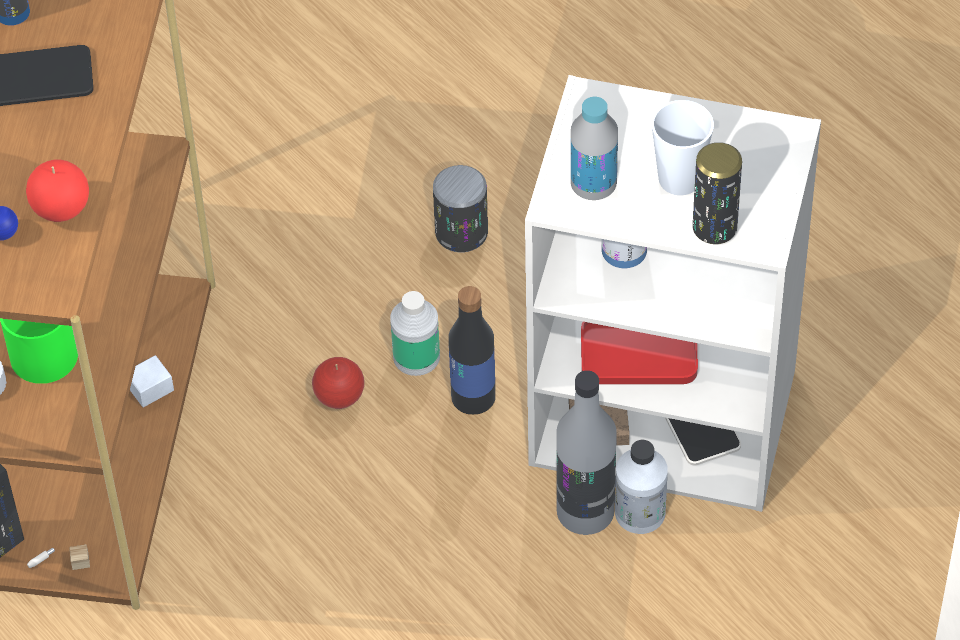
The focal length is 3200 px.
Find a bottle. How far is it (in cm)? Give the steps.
Position in the image: (471, 356)
Edge pixels: (449, 351), (493, 349)
Apparent span = sqrt((493 - 449)^2 + (351 - 349)^2) = 44 px
Actual span: about 5.9 cm
Depth = focal length * actual span / apparent span = 3200 * 5.9 / 44 = 429.1 cm
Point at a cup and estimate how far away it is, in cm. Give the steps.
Position in the image: (680, 143)
Edge pixels: (683, 100), (683, 194)
Apparent span = 194 - 100 = 94 px
Actual span: about 11.4 cm
Depth = focal length * actual span / apparent span = 3200 * 11.4 / 94 = 388.1 cm
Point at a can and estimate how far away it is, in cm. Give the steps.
Position in the image: (717, 193)
Edge pixels: (694, 191), (739, 194)
Apparent span = sqrt((739 - 694)^2 + (194 - 191)^2) = 45 px
Actual span: about 5.2 cm
Depth = focal length * actual span / apparent span = 3200 * 5.2 / 45 = 369.8 cm
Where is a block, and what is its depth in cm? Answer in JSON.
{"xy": [151, 381], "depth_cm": 426.5}
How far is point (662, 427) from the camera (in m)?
4.256
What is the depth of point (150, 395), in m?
4.273
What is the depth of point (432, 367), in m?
4.323
